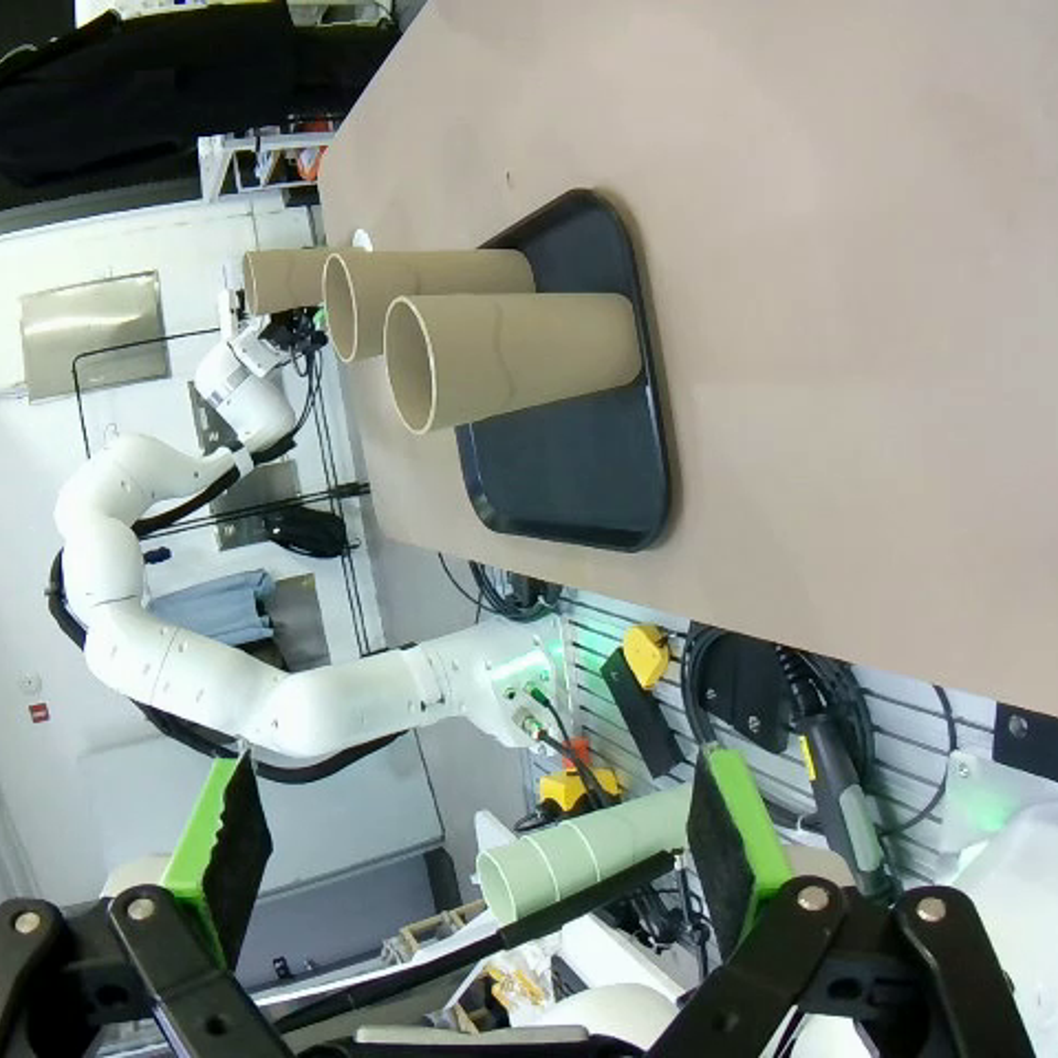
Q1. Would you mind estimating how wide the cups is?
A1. 7.3 centimeters.

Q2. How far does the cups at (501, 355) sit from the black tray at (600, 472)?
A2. 17.2 centimeters.

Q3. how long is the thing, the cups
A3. 16.7 centimeters.

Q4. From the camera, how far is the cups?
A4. 46.6 centimeters.

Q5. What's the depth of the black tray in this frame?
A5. 60.6 centimeters.

